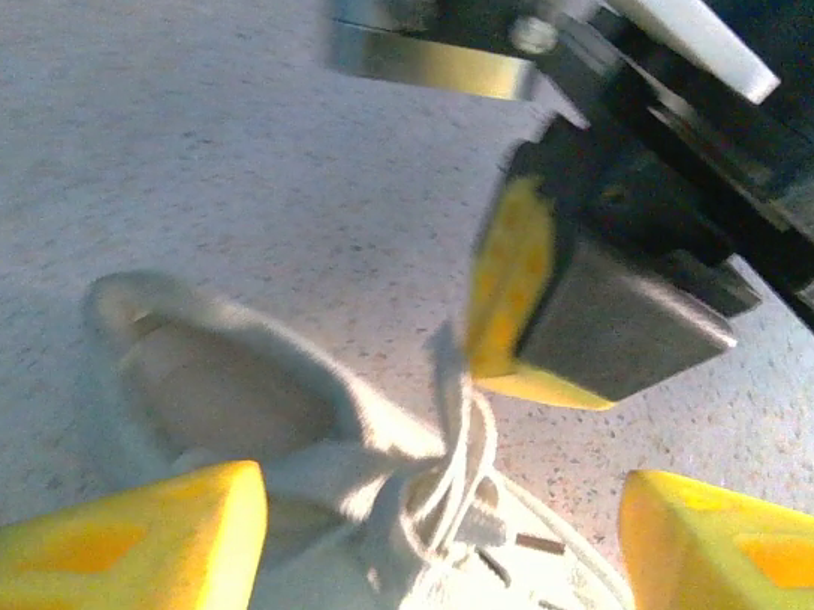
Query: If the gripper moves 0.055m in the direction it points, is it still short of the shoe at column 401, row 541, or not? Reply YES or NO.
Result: NO.
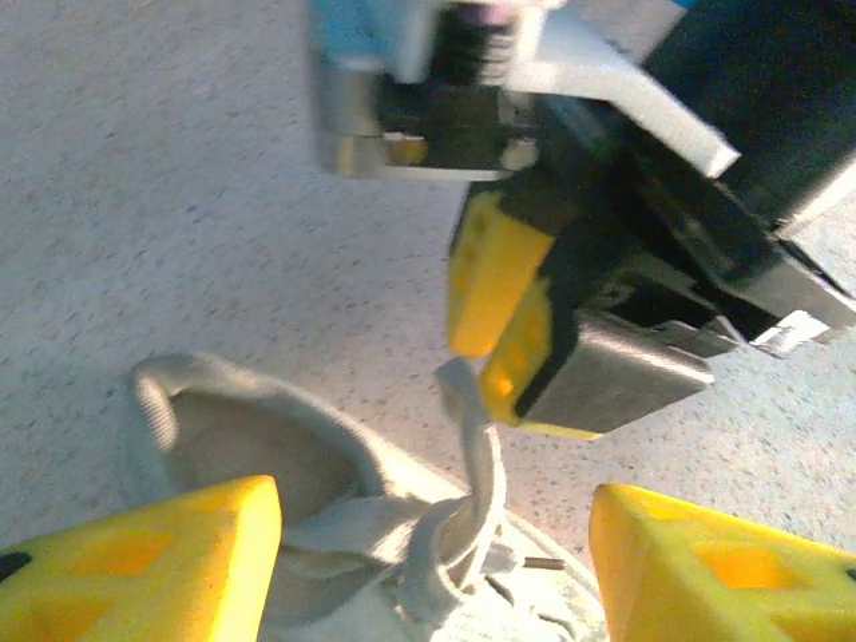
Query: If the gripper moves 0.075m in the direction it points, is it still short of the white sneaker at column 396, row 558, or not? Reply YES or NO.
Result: NO.
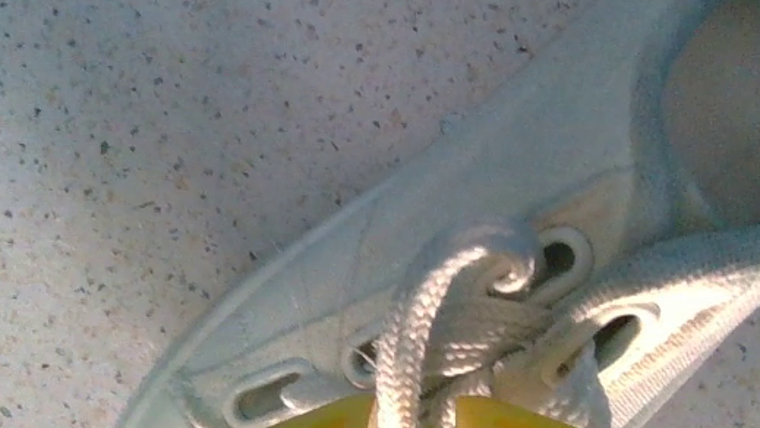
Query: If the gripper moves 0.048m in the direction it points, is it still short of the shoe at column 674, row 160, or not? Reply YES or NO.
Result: NO.
